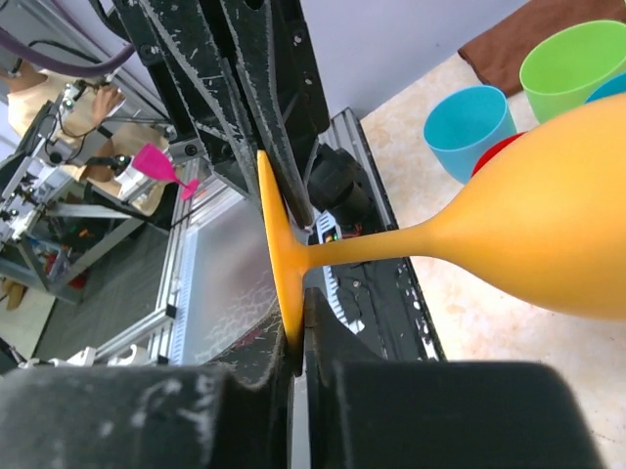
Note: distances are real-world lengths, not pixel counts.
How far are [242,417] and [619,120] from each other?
0.402 feet

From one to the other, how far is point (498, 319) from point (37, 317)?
4302mm

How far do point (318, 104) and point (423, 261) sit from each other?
380mm

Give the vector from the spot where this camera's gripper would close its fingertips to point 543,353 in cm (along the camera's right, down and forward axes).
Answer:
(23.0, 9.3, 22.4)

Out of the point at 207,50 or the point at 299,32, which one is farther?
the point at 299,32

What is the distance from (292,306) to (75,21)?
77.9cm

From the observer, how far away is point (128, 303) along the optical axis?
111.29 inches

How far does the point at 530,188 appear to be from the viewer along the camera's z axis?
11.0cm

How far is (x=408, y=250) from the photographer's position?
12.9 centimetres

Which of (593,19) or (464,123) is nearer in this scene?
(464,123)

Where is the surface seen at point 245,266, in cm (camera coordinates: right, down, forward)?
(-13.2, 5.6, 75.5)

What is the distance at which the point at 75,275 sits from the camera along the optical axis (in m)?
3.425

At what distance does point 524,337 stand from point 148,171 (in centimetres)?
96.6

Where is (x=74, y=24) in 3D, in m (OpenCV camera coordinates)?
(-0.411, -0.368, 0.653)

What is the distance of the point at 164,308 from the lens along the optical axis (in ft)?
2.677

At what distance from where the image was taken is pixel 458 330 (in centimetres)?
43.7

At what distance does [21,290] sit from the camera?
355.6 centimetres

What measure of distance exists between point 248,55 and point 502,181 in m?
0.092

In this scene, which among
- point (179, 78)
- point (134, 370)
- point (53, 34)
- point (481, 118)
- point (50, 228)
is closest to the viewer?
point (134, 370)

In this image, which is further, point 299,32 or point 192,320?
point 192,320

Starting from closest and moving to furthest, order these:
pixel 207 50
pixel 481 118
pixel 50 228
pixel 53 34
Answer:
pixel 207 50 → pixel 481 118 → pixel 53 34 → pixel 50 228

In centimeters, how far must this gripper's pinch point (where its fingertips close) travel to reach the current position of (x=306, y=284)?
47.9

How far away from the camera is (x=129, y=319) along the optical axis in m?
2.676

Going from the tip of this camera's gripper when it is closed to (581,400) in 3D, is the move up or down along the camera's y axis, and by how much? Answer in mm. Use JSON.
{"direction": "down", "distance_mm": 125}

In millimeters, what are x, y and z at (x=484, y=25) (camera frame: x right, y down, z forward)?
(330, -408, 728)

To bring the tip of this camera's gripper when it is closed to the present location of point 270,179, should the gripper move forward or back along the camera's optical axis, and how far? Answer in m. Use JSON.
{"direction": "back", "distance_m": 0.036}

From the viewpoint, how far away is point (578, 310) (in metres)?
0.116
